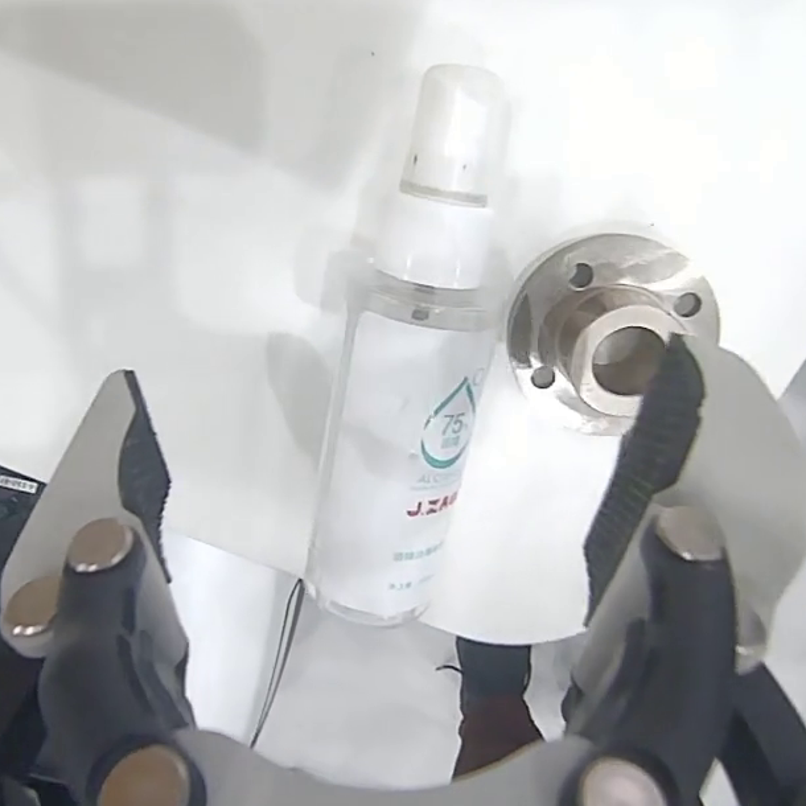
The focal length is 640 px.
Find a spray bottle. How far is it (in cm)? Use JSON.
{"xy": [418, 337], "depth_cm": 15.3}
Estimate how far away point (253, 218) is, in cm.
17.6
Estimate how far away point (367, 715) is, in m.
1.03
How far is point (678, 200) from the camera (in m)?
0.16
